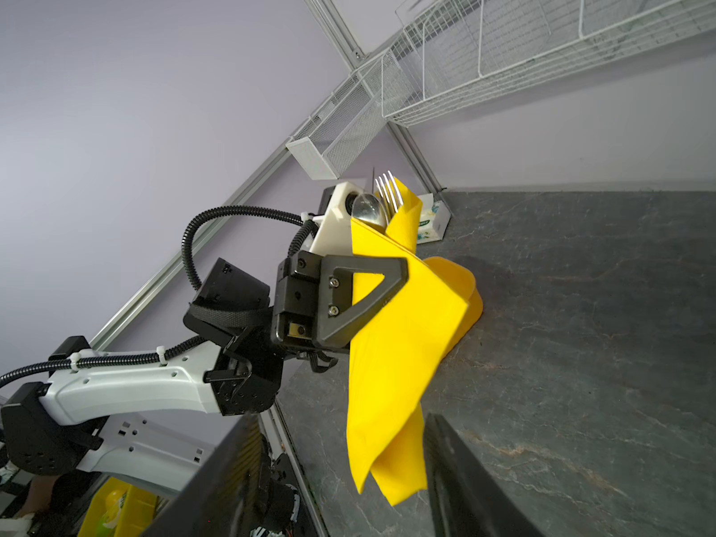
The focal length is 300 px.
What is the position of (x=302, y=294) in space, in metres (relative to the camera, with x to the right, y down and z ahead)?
(-0.044, 0.019, 0.234)

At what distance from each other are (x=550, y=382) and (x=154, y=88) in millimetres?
828

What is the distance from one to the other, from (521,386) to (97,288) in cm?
77.3

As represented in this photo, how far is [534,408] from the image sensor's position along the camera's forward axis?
16.29 inches

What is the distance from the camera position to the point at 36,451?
300 mm

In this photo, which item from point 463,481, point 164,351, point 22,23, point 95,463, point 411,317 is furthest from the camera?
point 22,23

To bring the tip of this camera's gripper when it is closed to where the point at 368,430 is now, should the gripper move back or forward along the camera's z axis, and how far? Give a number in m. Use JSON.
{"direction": "forward", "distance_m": 0.078}

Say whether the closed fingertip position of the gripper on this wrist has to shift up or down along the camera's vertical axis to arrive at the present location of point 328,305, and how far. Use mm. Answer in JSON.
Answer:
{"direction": "up", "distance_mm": 22}

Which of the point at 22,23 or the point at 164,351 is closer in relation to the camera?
the point at 164,351

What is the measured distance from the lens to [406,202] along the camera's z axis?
21.6cm

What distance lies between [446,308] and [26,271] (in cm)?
75.6

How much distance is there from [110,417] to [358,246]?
1.291 ft

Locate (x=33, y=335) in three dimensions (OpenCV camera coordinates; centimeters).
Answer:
(-62.2, 12.0, 54.5)

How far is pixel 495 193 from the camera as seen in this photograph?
73.7 cm

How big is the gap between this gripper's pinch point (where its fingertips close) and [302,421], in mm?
626

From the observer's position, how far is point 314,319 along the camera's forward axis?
235 mm

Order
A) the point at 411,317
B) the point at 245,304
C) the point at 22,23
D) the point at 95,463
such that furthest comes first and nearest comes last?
1. the point at 22,23
2. the point at 95,463
3. the point at 245,304
4. the point at 411,317

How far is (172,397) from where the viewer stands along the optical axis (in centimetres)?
31.1

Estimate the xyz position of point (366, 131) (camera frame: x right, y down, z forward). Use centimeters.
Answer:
(1.7, -27.4, 63.5)

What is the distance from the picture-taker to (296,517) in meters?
0.506

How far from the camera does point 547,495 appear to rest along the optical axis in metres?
0.355

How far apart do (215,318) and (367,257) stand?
0.150m

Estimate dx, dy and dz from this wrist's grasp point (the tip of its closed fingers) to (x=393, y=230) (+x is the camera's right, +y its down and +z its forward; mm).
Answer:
(31, -72, 115)

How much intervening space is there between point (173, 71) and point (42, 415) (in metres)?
0.590

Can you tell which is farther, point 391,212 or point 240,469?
point 391,212

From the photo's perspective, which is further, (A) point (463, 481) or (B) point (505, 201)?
(B) point (505, 201)

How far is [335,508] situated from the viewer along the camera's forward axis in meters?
0.491
